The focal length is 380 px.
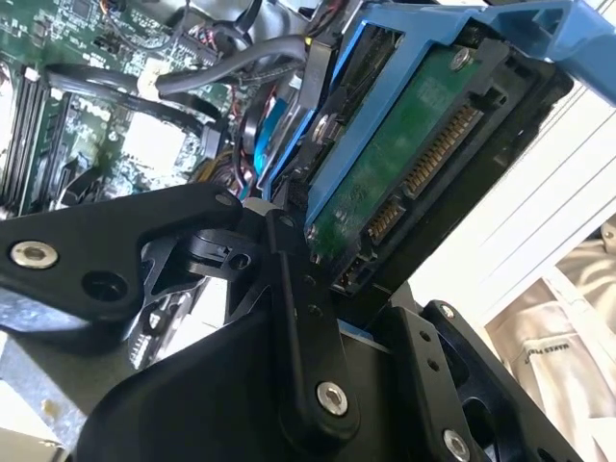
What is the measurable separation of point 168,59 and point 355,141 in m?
0.246

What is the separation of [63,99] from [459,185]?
0.339 m

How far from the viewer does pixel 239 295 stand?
10.5 centimetres

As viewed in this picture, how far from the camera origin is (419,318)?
102 mm

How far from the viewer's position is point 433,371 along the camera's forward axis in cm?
8.4

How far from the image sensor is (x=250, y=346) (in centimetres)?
7.4

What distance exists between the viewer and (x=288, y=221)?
11.8cm

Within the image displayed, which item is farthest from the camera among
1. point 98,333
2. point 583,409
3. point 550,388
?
point 550,388

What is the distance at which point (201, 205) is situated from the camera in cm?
9.8

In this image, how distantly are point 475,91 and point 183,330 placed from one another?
0.240 meters

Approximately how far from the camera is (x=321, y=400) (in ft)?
0.205

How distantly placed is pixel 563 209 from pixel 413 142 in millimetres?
392

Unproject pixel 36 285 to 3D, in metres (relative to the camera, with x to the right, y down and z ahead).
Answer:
(-0.042, 0.009, 0.058)

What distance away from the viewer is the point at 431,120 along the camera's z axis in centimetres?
9.3

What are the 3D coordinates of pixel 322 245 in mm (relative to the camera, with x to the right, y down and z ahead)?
(5, 5, 120)

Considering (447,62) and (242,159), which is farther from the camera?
(242,159)

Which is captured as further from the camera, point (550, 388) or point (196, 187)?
point (550, 388)

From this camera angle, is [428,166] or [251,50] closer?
[428,166]

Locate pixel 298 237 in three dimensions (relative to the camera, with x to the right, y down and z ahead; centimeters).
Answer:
(-0.2, 0.2, 11.2)

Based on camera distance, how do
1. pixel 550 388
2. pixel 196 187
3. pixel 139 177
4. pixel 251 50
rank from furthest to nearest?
pixel 550 388 > pixel 139 177 > pixel 251 50 > pixel 196 187

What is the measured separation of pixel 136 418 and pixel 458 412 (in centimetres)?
6.0

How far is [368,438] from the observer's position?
69mm

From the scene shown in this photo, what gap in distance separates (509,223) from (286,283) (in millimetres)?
396
